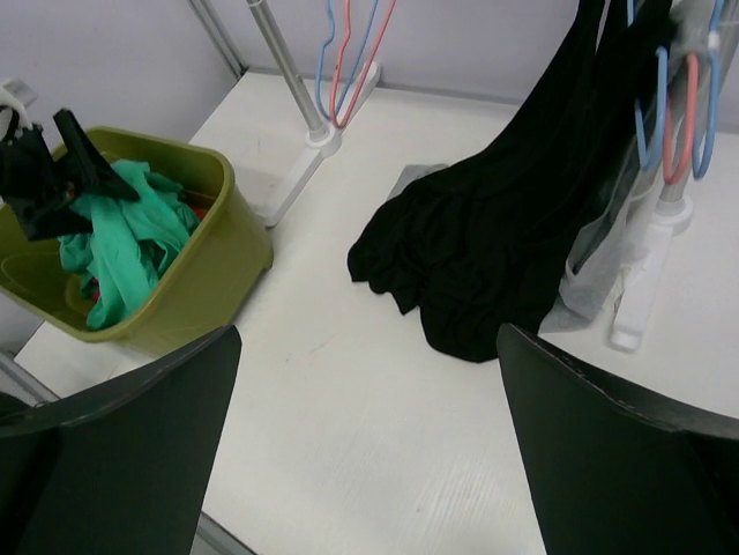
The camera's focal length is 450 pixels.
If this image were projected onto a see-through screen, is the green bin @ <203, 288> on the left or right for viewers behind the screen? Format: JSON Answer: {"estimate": "right"}
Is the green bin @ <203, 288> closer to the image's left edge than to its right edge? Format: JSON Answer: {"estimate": "yes"}
